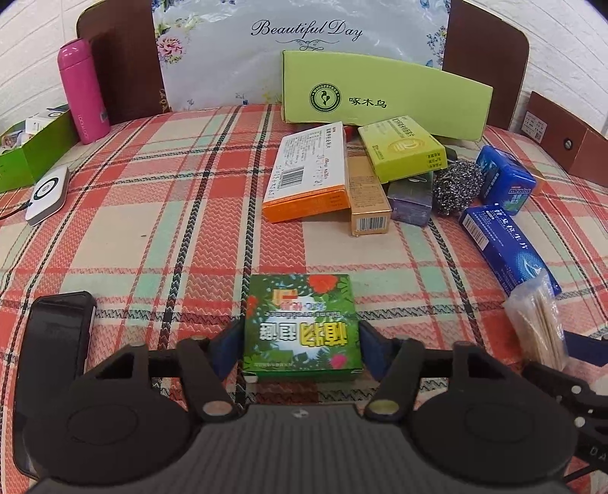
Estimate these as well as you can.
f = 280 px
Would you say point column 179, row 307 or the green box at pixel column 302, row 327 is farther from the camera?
Point column 179, row 307 is the farther one.
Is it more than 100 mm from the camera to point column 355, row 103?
yes
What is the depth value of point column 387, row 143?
Point column 387, row 143 sits about 246 mm away.
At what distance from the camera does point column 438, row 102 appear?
It's 282 mm away.
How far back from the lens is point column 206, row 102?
Estimated at 412 mm.
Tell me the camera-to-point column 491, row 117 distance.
Depth: 433 mm.
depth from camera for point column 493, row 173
Around 232 mm.
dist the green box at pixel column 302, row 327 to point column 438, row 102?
approx 318 mm
